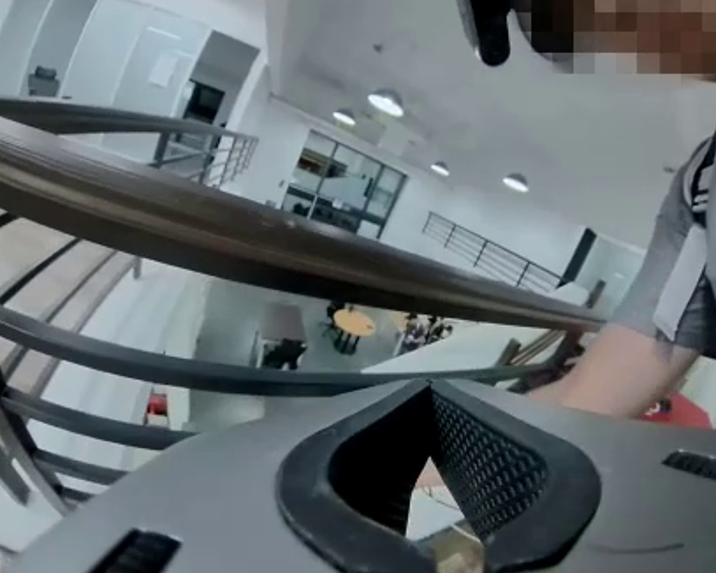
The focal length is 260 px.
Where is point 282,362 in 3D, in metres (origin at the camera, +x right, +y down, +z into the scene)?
(-1.433, 1.427, 5.087)

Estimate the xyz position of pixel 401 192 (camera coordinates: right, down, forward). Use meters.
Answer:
(1.578, -3.573, 9.645)

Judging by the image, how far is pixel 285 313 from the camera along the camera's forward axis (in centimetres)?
610.8

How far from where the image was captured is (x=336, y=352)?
7.041 metres

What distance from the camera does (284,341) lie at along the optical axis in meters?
4.890

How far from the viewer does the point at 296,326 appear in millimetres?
5837

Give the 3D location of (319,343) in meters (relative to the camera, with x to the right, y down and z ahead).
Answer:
(-1.027, 1.490, 7.146)

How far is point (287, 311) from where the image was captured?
244.26 inches

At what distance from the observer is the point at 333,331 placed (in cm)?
786.3

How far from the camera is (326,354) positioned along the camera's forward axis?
6851 millimetres

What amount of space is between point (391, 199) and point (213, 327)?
727.3cm

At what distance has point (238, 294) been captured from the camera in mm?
7867

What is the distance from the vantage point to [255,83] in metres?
3.961

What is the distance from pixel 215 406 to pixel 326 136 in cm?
804.6
